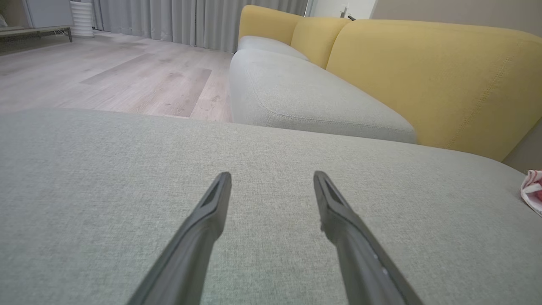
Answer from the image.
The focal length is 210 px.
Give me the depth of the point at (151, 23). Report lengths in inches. roughly 114.8 in
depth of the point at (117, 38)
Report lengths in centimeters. roughly 256.5 cm
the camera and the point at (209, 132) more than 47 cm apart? no
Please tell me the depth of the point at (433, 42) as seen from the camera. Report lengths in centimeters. roughly 70.8 cm
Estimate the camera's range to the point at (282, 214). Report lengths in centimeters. roughly 18.0 cm
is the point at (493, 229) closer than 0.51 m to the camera yes
